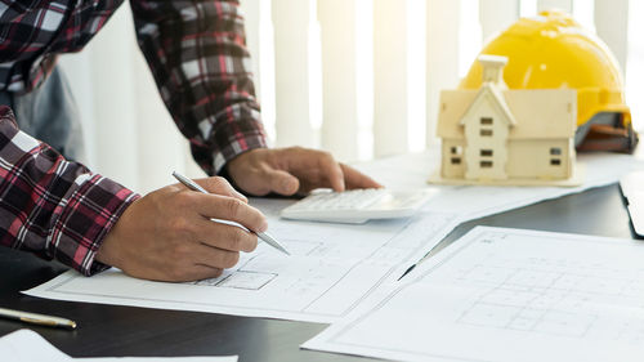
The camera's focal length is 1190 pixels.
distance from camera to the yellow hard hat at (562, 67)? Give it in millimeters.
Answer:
1751
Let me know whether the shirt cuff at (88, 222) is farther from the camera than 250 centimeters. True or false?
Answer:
false
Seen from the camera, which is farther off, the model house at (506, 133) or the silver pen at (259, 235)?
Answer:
model house
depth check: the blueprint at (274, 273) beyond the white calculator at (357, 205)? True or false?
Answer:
false
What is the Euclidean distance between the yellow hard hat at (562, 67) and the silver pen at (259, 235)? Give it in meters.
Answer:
0.749
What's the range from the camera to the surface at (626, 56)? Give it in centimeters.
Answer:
239.1
